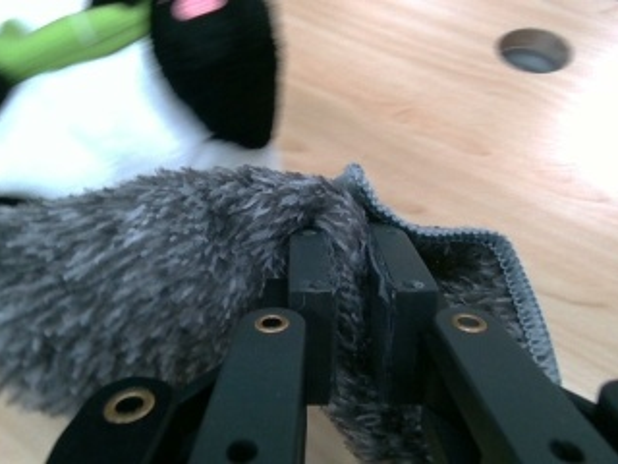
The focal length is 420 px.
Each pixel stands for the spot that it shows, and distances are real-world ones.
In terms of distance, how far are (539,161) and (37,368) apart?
10.22 inches

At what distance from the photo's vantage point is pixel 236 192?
10.4cm

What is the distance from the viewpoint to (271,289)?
0.289 ft

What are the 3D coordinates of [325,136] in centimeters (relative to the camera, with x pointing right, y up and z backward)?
(1.1, 6.1, -27.0)

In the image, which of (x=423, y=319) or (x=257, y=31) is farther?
(x=257, y=31)

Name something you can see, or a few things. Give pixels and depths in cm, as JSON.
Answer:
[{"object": "cloth", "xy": [143, 261], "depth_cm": 9.7}]

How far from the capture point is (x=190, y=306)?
9.8 centimetres

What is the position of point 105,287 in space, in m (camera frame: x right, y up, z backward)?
(-0.046, -0.012, -0.095)

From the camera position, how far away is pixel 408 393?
80mm

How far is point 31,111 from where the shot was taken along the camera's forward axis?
0.521 feet

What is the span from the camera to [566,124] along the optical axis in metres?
0.26

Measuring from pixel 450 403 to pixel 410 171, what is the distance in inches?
7.74

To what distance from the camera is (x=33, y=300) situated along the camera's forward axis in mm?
93

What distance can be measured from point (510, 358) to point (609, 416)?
1.3 cm

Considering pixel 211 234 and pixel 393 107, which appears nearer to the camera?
pixel 211 234

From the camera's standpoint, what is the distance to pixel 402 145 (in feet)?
0.86

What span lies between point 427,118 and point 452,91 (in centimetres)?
3.1
